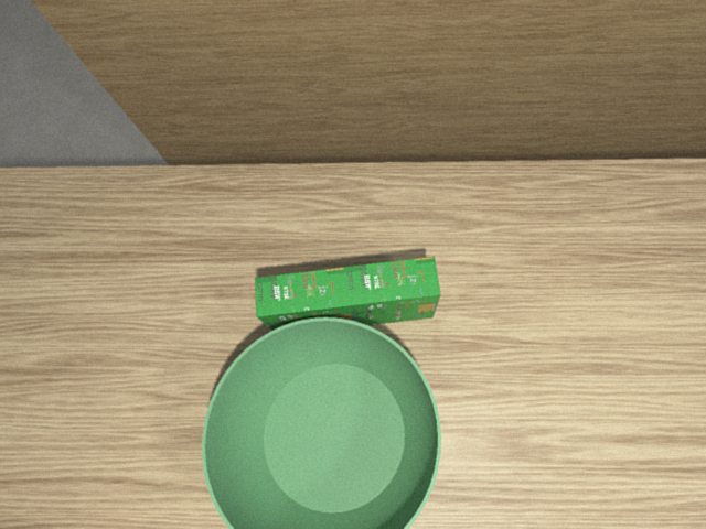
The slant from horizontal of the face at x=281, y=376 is 59°.
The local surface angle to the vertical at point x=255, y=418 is 30°.
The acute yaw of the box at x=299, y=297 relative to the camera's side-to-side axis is 6°.
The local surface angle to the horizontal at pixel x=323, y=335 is 78°.
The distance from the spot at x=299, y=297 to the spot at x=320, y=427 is 15 cm.
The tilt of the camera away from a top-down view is 19°.
